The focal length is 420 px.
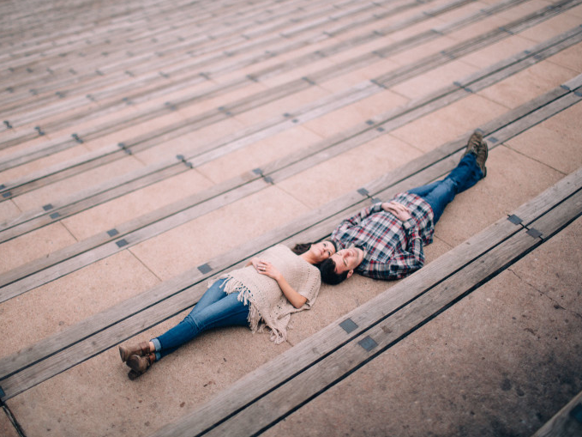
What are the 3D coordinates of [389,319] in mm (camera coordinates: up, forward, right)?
(-746, 3124, 723)

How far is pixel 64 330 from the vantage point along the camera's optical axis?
10.5ft

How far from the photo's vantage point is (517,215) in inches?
154

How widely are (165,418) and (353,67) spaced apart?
5845 mm

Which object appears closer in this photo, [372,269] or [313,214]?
[372,269]

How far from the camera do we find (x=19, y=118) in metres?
6.17

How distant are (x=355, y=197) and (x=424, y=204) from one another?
0.77 meters

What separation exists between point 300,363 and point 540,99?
185 inches

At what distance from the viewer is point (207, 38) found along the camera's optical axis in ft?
28.1

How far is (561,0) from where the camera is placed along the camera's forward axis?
7.92 meters

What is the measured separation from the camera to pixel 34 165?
5170 mm

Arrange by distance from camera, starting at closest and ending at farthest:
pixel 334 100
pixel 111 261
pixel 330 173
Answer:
pixel 111 261, pixel 330 173, pixel 334 100

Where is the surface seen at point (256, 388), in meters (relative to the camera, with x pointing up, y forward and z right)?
(-1.12, 2.75, -0.23)

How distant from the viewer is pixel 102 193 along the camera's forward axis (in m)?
4.66

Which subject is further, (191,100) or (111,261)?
(191,100)

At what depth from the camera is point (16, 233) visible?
4.15 metres

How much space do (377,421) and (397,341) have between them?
59cm

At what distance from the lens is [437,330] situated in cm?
307

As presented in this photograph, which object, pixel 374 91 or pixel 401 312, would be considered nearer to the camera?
pixel 401 312

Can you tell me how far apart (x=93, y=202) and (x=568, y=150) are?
513cm

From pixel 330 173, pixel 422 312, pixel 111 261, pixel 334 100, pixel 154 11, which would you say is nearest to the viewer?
pixel 422 312

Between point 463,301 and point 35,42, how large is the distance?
9.97m

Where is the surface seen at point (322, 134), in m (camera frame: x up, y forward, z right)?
(1.06, 5.40, 0.40)
